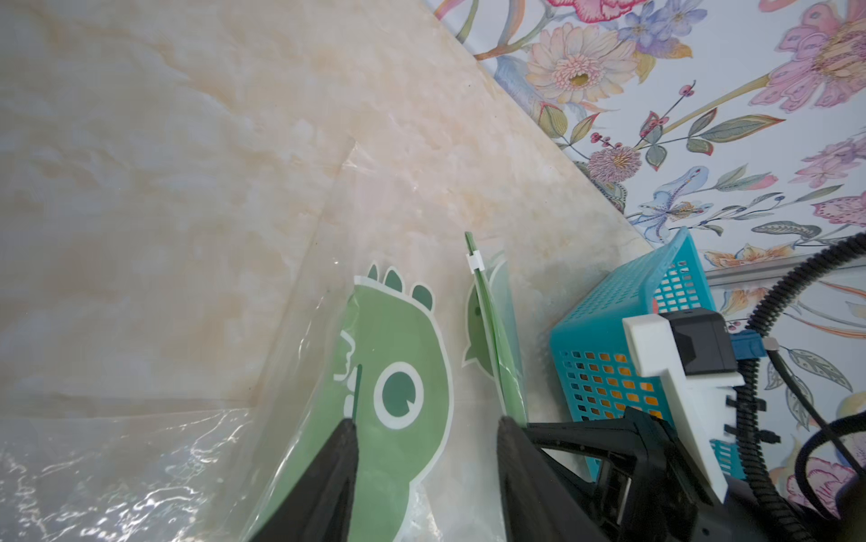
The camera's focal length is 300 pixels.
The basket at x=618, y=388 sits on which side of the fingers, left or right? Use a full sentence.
For alignment with the basket at x=618, y=388, the direction of travel is right.
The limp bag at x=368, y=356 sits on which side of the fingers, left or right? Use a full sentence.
For alignment with the limp bag at x=368, y=356, the direction of travel is left.
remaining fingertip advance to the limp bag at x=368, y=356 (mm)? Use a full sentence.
The fingertips would draw level with the limp bag at x=368, y=356 after a forward move of 104 millimeters.
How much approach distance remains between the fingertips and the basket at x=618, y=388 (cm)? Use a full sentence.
Along the tool axis, the basket at x=618, y=388 sits beyond the tool tip by 12.5 centimeters.
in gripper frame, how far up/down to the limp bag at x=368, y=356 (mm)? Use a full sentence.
The gripper's vertical error to the limp bag at x=368, y=356, expressed in its own frame, is 65 millimeters down.
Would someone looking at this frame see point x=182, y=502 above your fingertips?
No.
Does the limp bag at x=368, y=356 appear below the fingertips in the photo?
No.
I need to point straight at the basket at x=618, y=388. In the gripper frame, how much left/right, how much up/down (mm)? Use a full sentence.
The in-plane displacement from the gripper axis to the basket at x=618, y=388 amounts to 162 millimeters right and 118 millimeters down.
